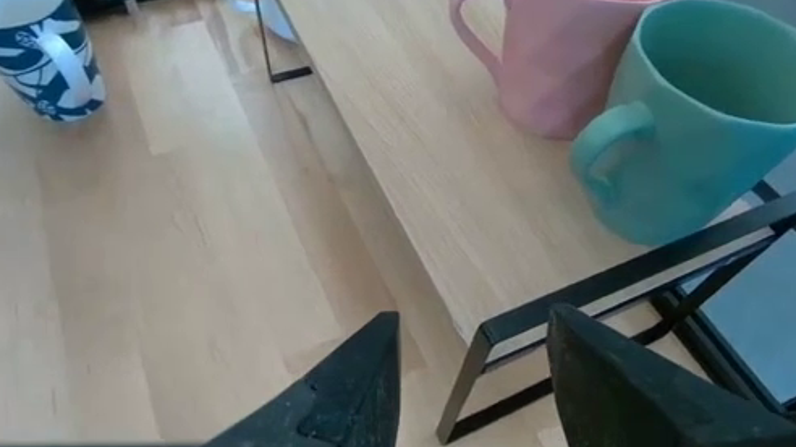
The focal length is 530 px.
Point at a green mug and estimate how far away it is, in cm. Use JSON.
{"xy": [724, 96], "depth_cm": 25.8}
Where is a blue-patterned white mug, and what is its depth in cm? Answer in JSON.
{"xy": [16, 13], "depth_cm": 41.9}
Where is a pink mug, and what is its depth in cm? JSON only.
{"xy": [576, 0], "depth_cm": 24.3}
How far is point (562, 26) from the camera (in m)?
0.255
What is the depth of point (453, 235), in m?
0.279
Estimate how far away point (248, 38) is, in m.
0.587
